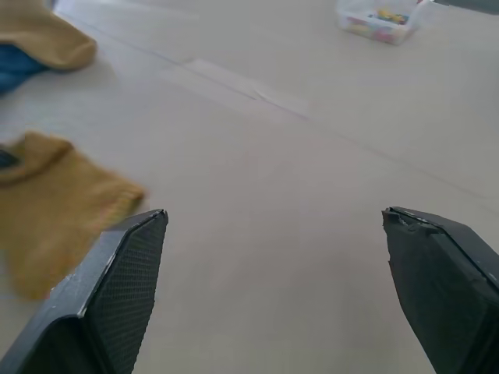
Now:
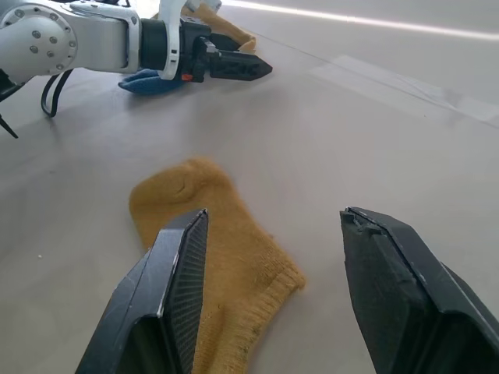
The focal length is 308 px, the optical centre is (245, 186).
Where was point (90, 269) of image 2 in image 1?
out of view
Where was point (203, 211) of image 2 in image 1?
on the gripper
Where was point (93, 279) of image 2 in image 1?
out of view
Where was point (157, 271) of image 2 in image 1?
on the gripper
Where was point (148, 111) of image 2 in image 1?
out of view
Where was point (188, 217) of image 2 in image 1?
on the gripper
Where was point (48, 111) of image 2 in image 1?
out of view
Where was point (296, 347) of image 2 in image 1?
out of view
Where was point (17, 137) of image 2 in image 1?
out of view
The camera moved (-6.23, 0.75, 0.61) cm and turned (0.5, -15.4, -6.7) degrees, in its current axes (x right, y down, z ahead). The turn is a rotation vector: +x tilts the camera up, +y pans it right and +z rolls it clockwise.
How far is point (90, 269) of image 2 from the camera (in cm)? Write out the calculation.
Same point in image 1: out of view, so can't triangulate
Depth by eye ≈ 20.9 cm
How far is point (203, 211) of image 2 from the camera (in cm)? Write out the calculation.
Same point in image 1: it moves with the camera, so can't triangulate
Depth by eye ≈ 9.8 cm
